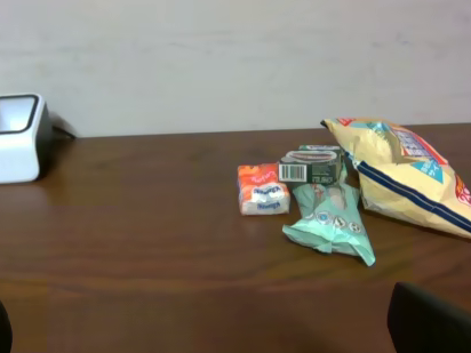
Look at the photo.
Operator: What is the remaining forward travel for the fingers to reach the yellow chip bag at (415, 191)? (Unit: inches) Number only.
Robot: 9.7
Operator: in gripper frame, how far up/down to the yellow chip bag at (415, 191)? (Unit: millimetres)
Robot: down 74
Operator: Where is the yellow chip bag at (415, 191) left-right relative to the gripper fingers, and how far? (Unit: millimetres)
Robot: right 211
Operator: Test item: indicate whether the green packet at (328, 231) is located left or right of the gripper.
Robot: right
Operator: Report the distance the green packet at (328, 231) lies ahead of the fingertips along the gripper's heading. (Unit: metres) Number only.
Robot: 0.221
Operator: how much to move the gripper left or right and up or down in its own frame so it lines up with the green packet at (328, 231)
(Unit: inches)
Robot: right 4.9, down 4.1
